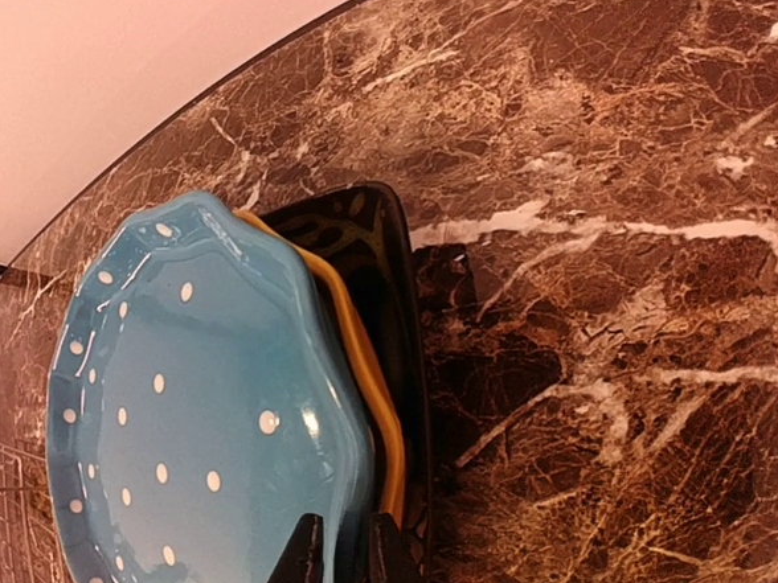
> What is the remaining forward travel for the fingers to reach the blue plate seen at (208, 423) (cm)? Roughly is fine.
roughly 5 centimeters
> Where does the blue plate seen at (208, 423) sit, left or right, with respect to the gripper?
left
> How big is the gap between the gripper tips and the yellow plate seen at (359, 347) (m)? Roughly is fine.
roughly 0.04 meters
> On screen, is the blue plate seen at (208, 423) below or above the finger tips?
above
